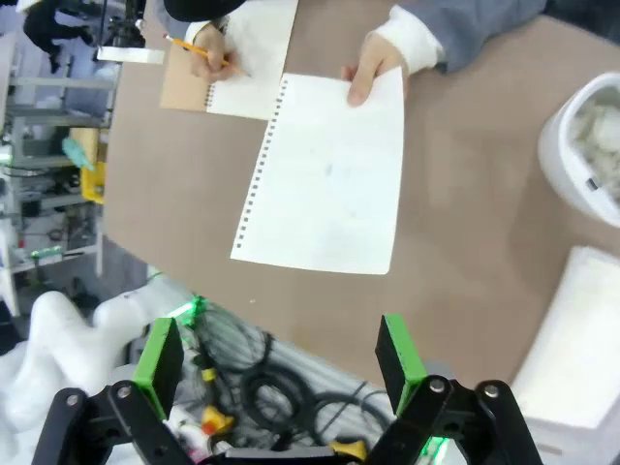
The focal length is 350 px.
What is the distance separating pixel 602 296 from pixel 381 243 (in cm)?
33.6

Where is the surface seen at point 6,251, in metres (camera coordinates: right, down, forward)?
(-1.846, 0.067, 1.551)

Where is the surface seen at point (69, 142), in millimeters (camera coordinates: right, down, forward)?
(-1465, -590, 1721)

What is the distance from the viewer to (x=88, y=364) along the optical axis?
0.569m

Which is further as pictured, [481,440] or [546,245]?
[546,245]

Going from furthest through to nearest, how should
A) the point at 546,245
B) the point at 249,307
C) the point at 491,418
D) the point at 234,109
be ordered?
the point at 249,307, the point at 234,109, the point at 546,245, the point at 491,418

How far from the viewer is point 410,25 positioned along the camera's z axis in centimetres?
32.5

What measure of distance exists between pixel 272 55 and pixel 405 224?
0.328 meters

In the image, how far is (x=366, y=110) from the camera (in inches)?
12.71

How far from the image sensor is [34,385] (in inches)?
21.33

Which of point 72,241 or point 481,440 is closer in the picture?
point 481,440

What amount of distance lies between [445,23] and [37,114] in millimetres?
2167

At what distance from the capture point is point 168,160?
0.640 meters

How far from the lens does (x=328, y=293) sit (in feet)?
1.746

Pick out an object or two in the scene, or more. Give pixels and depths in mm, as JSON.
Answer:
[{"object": "paper", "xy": [329, 178], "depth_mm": 301}]

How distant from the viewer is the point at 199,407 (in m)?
0.922

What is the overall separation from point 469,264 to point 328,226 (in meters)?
0.243

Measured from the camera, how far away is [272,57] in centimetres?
49.9
